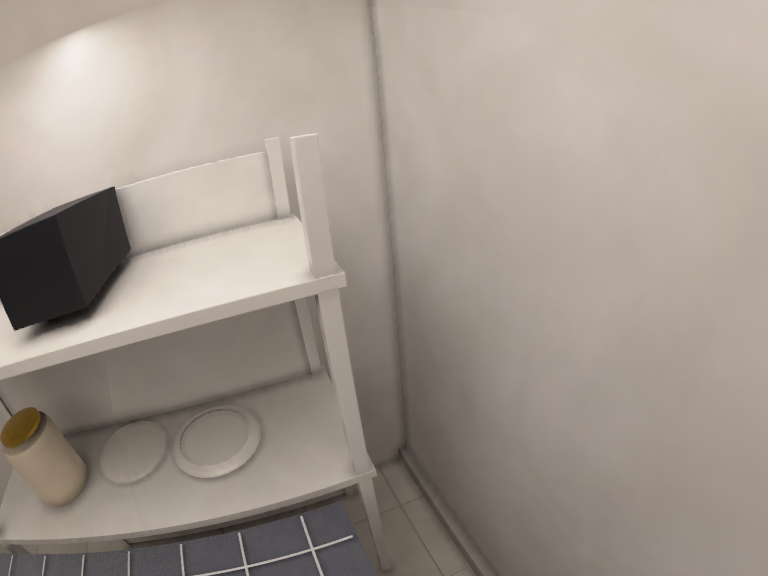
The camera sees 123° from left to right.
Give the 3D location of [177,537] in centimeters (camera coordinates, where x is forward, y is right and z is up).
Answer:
(116.1, -94.1, -113.7)

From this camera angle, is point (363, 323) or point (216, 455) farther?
point (363, 323)

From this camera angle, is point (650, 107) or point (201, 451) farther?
point (201, 451)

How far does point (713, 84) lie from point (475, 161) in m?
0.460

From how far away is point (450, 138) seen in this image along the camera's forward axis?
0.691m

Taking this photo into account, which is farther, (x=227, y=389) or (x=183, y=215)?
(x=227, y=389)

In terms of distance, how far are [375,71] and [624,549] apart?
128.5 cm

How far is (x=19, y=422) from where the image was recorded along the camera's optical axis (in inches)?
20.63

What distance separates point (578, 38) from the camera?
1.123 feet

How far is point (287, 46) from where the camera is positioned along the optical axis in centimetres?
77.7

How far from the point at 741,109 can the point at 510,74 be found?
1.198 ft

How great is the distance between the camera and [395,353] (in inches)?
52.23

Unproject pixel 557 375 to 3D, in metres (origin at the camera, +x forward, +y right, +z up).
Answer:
(0.568, 0.306, -0.154)

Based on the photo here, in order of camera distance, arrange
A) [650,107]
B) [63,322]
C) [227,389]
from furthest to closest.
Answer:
[227,389] > [63,322] > [650,107]

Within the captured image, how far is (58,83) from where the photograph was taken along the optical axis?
1.786ft

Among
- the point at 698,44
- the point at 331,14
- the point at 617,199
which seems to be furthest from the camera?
the point at 331,14

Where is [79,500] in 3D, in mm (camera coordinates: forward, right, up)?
(591, -820, -572)

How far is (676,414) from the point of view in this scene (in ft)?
1.126

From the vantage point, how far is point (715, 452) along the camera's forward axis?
0.281m

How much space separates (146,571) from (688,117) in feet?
3.939

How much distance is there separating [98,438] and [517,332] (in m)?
1.227

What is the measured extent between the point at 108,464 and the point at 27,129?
950 mm

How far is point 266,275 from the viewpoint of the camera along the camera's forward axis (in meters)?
0.547
